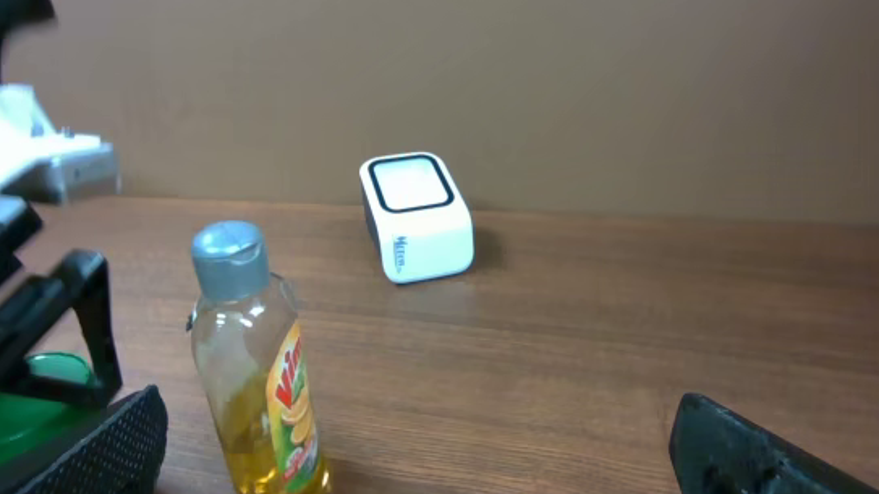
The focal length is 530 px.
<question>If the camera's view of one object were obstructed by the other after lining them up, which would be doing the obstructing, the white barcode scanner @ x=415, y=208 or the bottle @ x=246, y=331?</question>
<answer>the bottle</answer>
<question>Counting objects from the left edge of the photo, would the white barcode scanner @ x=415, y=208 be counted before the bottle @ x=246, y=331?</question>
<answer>no</answer>
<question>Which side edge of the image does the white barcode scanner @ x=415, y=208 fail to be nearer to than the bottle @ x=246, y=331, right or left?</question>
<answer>left</answer>
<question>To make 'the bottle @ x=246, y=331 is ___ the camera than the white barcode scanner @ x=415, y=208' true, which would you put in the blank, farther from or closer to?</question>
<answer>closer to</answer>
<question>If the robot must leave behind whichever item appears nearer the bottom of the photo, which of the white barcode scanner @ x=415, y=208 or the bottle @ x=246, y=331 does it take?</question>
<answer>the white barcode scanner</answer>
